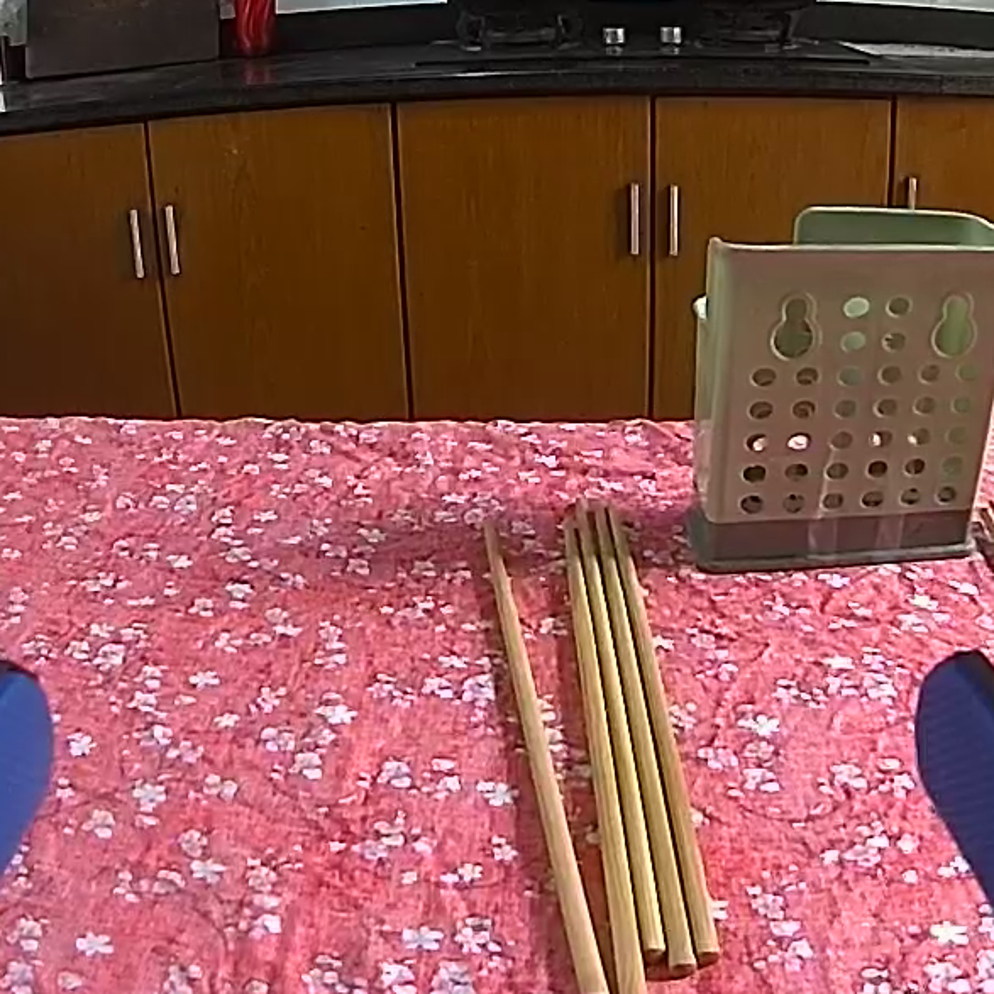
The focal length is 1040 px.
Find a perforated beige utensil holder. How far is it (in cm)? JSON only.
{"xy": [847, 386], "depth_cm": 40.7}
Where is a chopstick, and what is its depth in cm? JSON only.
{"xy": [508, 624], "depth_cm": 39.9}
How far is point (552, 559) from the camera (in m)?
0.45
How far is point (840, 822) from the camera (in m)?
0.29
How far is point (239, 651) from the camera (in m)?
0.39
